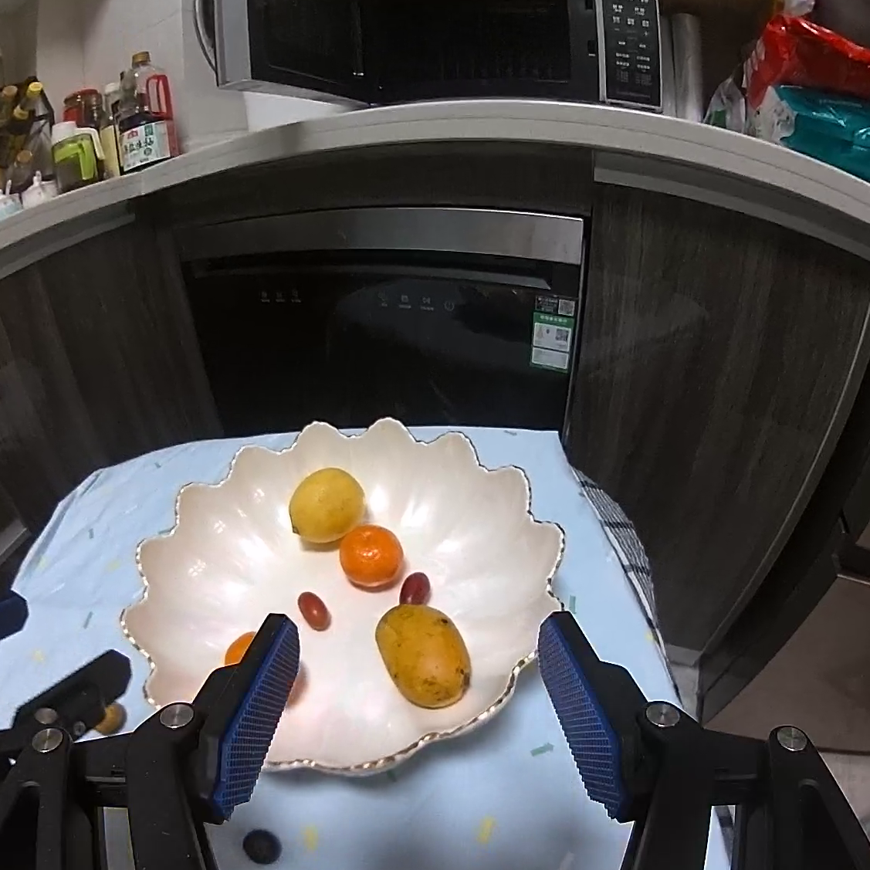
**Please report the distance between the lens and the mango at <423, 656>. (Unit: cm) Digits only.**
25.3

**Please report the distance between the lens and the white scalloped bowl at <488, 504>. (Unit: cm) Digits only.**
34.1

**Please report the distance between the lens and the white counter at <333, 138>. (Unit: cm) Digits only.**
38.3

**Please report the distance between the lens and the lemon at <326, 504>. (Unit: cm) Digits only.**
34.1

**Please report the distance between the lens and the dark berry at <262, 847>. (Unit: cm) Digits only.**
19.5

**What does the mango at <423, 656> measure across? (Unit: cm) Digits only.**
4.6

